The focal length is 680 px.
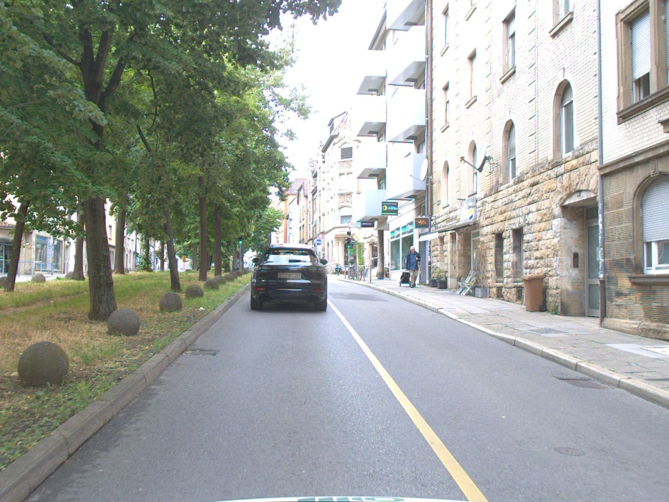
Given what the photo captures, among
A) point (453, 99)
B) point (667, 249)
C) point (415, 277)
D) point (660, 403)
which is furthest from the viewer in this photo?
point (415, 277)

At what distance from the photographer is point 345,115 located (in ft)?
247

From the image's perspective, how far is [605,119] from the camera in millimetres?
14400

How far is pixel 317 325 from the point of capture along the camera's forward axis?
13983 mm

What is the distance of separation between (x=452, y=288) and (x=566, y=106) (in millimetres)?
11556

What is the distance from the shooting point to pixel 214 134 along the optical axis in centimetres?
1332

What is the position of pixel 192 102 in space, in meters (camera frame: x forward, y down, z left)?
(13.30, -2.80, 2.82)

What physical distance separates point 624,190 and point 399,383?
7876 mm

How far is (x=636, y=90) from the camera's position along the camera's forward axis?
13502 millimetres

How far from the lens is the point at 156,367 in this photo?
8.11 meters

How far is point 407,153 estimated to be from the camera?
37.4 meters

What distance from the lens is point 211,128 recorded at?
43.3 ft

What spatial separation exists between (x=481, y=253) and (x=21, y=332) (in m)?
16.4

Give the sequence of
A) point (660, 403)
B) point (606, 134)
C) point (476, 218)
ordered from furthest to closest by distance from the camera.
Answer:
point (476, 218) → point (606, 134) → point (660, 403)

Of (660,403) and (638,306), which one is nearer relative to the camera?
(660,403)

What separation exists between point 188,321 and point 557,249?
31.3ft

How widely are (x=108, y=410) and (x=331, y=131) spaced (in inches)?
2935

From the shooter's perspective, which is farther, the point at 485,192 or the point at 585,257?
the point at 485,192

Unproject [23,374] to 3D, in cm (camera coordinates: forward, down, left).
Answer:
(692, 122, 323)

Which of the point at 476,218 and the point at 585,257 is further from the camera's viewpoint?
the point at 476,218

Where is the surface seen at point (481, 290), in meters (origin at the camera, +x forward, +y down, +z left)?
(22.54, 1.26, -4.86)

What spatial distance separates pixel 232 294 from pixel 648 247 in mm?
11617

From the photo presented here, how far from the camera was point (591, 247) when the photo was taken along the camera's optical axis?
16.5 m
